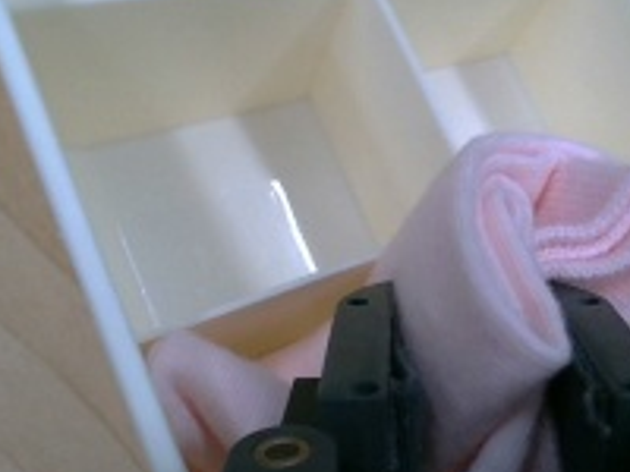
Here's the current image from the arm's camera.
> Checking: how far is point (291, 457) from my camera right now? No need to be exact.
7 centimetres.
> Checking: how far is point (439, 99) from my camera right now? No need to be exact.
19 centimetres.
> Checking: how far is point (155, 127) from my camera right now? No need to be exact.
17 centimetres.
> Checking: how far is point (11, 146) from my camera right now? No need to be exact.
16 centimetres.
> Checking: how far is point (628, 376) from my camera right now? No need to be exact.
7 centimetres.
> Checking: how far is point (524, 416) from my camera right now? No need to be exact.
8 centimetres.
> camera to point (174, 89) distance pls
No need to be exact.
15 centimetres.
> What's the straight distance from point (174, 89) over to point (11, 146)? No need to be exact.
4 centimetres.
